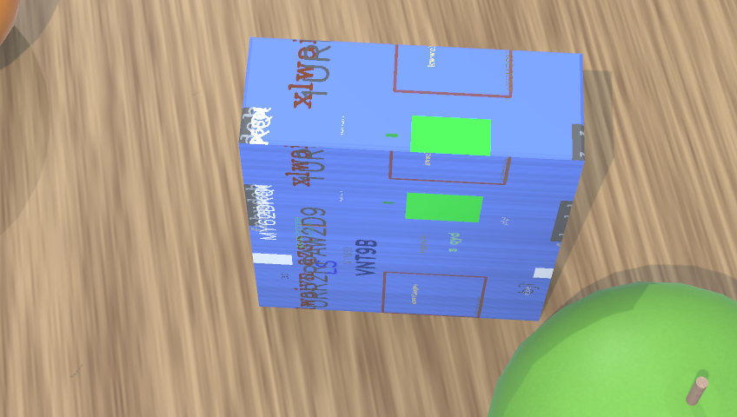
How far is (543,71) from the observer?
1.092 ft

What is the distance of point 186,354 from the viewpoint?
1.295 ft

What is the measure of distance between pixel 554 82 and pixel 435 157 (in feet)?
0.107

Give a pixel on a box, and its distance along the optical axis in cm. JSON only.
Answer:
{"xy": [408, 175], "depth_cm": 33.2}

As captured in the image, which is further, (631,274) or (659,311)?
(631,274)

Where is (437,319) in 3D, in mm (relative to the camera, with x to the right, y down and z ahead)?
(19, 30, 401)

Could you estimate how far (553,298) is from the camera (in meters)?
0.404

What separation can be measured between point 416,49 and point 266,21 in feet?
0.394

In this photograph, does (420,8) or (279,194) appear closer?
(279,194)

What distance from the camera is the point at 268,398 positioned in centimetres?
38.9

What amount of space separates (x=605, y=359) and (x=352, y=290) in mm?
90

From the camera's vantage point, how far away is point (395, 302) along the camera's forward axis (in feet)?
1.293

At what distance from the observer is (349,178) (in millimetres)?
335

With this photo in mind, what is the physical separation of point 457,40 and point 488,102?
0.118 meters

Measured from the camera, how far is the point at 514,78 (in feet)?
1.088

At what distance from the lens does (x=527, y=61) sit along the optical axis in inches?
13.15

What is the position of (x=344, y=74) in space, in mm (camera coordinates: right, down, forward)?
(-5, -30, 332)

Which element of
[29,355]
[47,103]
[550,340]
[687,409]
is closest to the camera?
[687,409]
